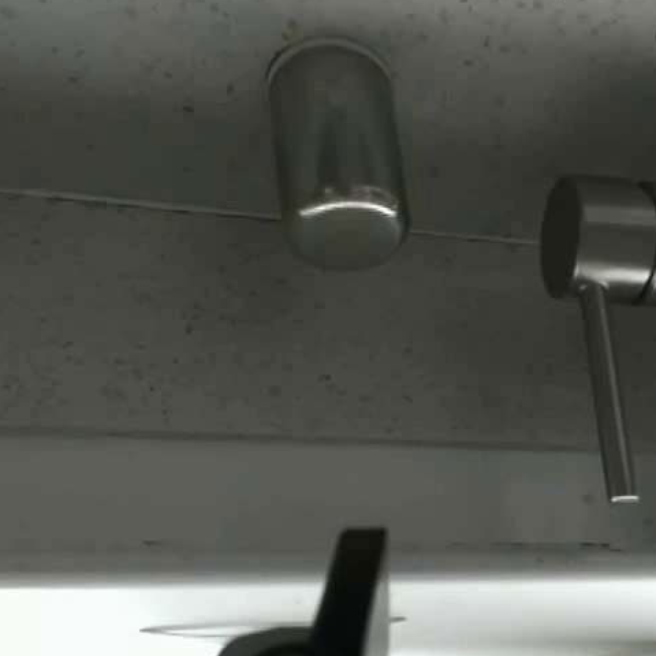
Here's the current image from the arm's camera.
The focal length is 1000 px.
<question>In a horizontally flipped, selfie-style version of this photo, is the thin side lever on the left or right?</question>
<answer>Left</answer>
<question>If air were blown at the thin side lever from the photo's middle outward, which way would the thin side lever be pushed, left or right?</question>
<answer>Right</answer>
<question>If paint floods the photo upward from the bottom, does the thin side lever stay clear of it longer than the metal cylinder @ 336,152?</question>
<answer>No</answer>
